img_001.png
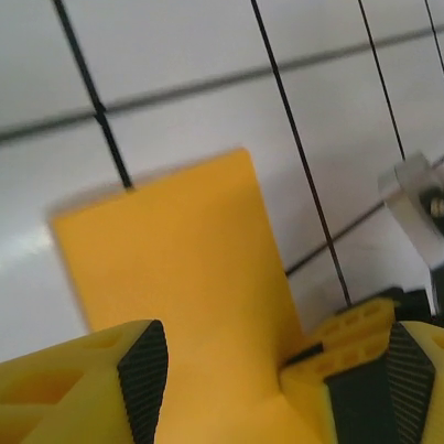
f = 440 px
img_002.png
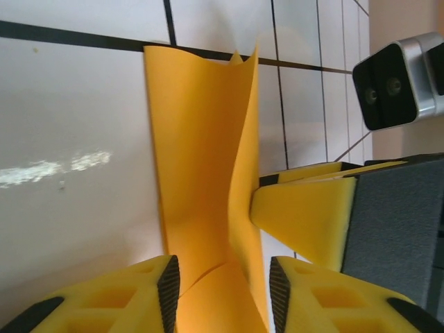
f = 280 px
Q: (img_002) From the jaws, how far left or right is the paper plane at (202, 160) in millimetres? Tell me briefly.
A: 10 mm left or so.
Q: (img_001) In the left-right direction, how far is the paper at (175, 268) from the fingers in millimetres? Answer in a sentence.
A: It's 41 mm left.
